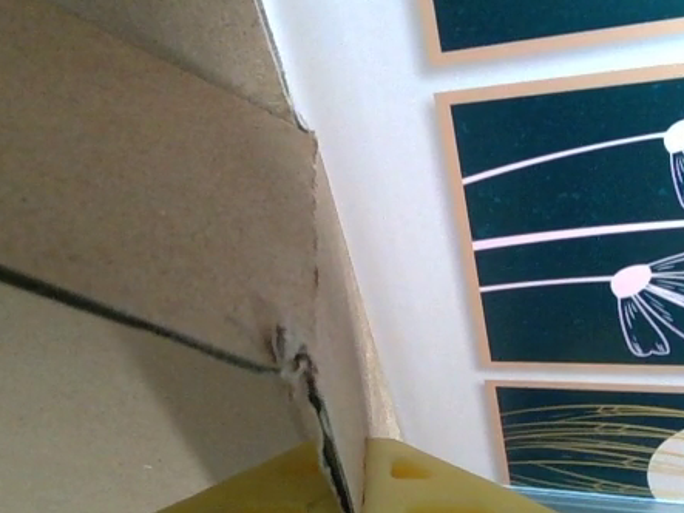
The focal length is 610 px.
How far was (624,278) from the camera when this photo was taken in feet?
1.789

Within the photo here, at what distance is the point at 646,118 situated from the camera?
44.5cm

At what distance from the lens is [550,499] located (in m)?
0.794

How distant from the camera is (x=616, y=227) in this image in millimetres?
512

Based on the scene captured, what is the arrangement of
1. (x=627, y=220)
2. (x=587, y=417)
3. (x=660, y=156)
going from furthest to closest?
(x=587, y=417) > (x=627, y=220) > (x=660, y=156)

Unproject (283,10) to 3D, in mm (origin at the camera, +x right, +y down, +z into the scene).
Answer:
(-43, -182, 447)

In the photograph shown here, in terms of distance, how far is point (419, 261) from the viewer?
1.923ft

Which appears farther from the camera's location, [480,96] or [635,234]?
[635,234]

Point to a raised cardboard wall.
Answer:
(65, 260)

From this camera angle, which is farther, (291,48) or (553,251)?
(553,251)

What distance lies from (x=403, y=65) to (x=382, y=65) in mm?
17

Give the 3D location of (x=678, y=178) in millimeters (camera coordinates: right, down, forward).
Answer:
(261, -60, 470)

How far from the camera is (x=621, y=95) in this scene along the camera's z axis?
43.8 centimetres

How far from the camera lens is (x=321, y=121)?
505mm

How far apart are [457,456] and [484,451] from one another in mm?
37

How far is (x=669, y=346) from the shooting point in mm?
585

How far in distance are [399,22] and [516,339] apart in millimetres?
345

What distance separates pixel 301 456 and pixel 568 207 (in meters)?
0.474
